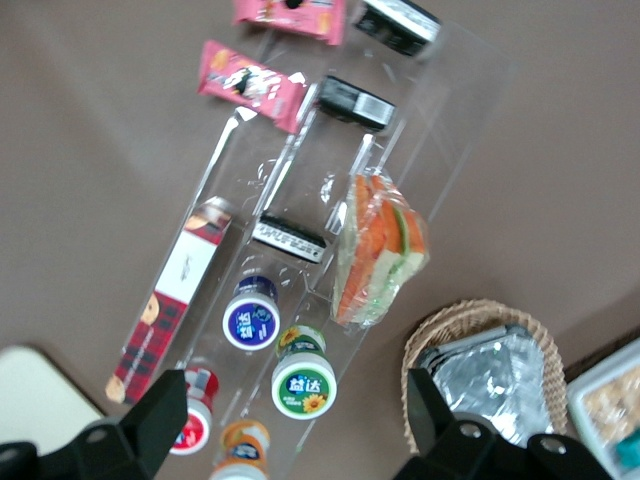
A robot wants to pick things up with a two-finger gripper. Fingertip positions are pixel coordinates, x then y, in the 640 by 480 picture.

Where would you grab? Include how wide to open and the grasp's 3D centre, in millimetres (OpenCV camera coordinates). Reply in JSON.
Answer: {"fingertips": [[243, 118], [264, 61]], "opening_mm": 69, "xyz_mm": [-83, -178, 453]}

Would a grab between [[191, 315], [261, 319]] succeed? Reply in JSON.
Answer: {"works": false, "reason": "finger_hits_object"}

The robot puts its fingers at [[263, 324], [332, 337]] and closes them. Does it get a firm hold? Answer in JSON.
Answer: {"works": false, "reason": "finger_hits_object"}

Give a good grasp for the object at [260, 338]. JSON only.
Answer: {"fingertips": [[218, 305], [289, 319]]}

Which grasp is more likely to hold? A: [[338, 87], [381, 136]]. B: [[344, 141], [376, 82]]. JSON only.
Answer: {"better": "B", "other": "finger_hits_object"}

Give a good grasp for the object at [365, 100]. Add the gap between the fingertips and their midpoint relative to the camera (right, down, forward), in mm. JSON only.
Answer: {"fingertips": [[341, 132], [360, 83]], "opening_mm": 52, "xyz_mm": [27, -135, 393]}

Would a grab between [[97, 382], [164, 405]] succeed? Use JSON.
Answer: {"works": false, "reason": "off_balance"}

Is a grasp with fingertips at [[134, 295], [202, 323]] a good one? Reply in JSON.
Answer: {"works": true}

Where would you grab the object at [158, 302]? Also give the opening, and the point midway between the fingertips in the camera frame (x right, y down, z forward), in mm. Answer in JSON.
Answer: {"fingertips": [[145, 294], [195, 316]], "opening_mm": 63, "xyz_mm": [-180, 77, 451]}

